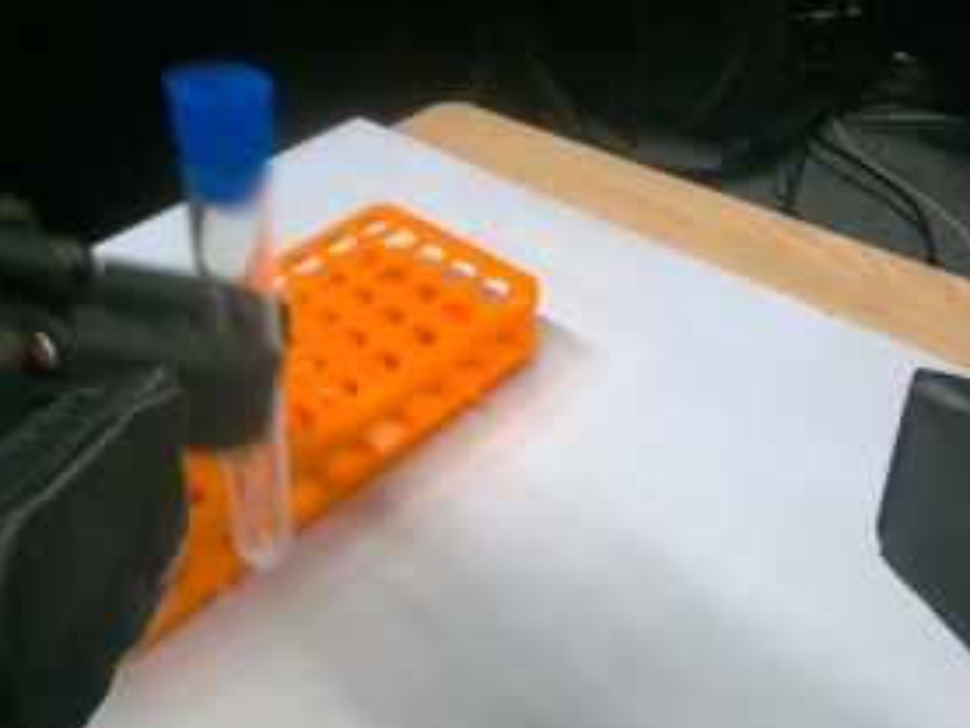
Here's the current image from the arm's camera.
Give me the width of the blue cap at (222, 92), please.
15 millimeters.
